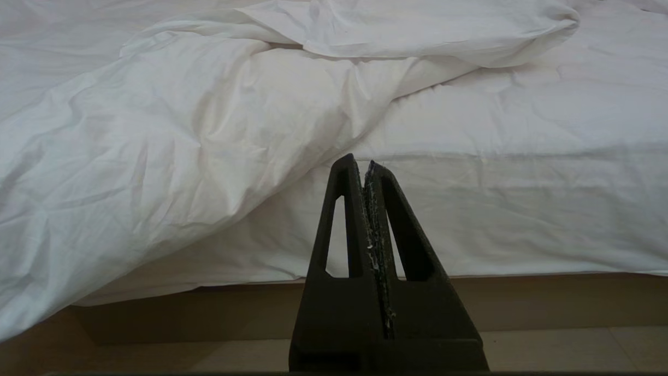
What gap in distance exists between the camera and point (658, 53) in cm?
68.0

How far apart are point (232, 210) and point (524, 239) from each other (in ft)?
1.398

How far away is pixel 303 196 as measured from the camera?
48.7 cm

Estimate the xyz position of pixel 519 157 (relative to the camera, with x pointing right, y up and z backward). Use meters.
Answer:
(0.244, 0.040, -0.465)

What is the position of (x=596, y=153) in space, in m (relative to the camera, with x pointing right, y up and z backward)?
(0.346, 0.046, -0.462)

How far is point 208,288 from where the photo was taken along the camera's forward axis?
2.263 ft

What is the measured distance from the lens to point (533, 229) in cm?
51.8

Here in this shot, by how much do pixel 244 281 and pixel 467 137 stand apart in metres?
0.399

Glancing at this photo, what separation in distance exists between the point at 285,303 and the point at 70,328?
1.742ft

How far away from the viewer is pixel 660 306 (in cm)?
74.7

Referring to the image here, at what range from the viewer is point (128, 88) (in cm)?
41.3

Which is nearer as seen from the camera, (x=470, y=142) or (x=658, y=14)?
(x=470, y=142)

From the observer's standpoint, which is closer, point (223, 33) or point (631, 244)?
point (223, 33)

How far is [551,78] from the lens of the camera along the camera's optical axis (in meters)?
0.583

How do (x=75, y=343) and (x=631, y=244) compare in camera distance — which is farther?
(x=75, y=343)

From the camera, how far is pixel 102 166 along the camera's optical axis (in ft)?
1.221

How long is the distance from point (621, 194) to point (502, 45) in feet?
0.866

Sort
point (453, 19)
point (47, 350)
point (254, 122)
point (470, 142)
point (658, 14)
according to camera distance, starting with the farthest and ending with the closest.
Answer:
point (658, 14) > point (47, 350) > point (453, 19) > point (470, 142) > point (254, 122)

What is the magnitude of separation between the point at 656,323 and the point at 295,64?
37.67 inches

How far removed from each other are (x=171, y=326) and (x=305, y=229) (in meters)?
0.471

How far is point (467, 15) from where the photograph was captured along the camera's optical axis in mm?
510

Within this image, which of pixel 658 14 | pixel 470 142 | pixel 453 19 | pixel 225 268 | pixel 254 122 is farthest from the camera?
pixel 658 14

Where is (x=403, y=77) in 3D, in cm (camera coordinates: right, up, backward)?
(9.1, 14.6, -46.8)
